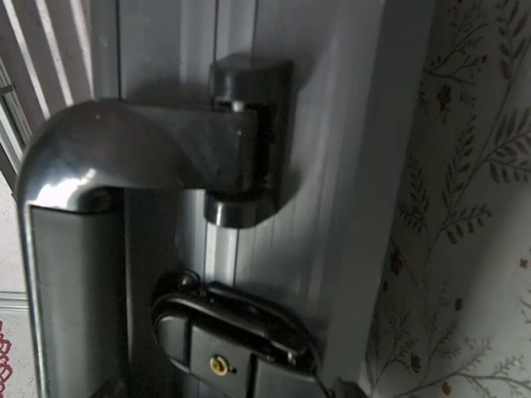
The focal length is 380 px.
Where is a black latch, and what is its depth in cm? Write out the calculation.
Position in the image: (234, 338)
Edge pixels: (223, 392), (274, 303)
Apparent span = √((274 − 223)² + (392 − 303)²) = 103 px
Actual span ≈ 2.9 cm
Distance from the camera = focal length × actual span ÷ apparent span = 380 × 2.9 ÷ 103 = 10.7 cm
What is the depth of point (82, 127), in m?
0.094
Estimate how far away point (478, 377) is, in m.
0.180
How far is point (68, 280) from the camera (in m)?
0.103
